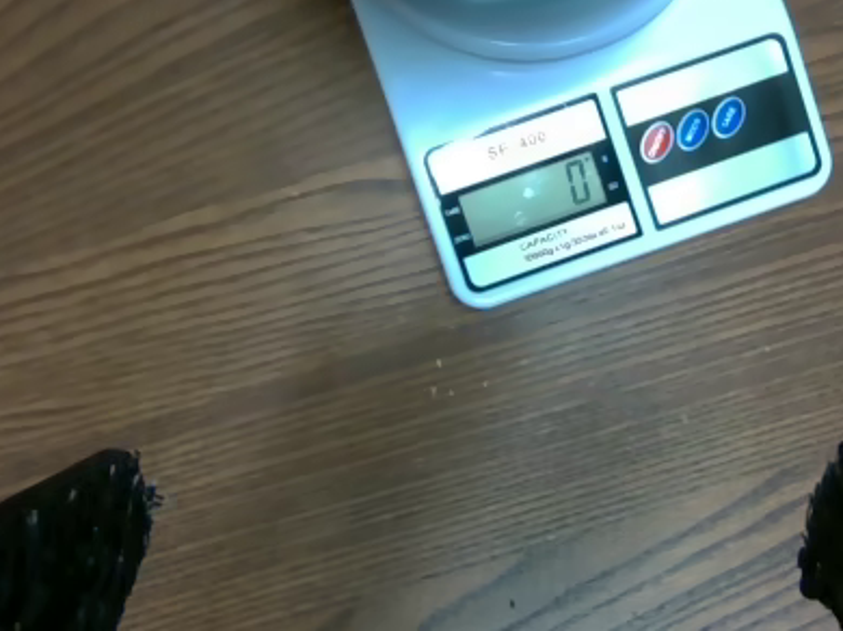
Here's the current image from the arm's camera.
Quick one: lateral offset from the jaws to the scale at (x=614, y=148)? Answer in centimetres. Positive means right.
+4.6
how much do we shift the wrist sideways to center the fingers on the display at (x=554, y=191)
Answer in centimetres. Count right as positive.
+2.4
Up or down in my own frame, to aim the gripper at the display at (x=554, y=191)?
down
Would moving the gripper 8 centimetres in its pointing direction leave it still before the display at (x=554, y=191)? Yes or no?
yes
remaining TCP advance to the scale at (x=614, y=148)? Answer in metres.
0.179
